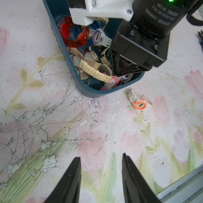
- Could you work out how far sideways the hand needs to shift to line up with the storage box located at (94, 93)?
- 1.2cm left, roughly.
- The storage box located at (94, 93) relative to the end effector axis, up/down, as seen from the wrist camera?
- You need 0.8cm up.
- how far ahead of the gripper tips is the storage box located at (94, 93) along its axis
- 11.7cm forward.
